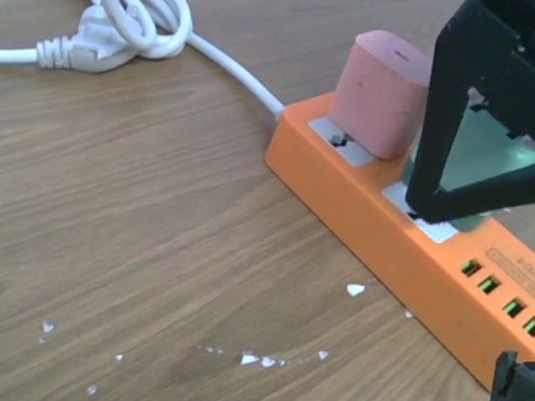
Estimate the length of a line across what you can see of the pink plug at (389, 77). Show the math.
True size ≈ 5.0 cm
Edge pixels: (362, 145), (404, 40)
Apparent size = sqrt((404 - 362)^2 + (145 - 40)^2) = 113 px
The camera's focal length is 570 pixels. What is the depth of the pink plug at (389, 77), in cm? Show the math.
Depth = focal length * true size / apparent size = 570 * 5.0 / 113 = 25.2 cm
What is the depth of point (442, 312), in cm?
23.5
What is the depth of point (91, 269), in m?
0.227
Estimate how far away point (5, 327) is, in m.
0.202
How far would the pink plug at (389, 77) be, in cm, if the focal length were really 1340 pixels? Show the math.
Depth = focal length * true size / apparent size = 1340 * 5.0 / 113 = 59.3 cm
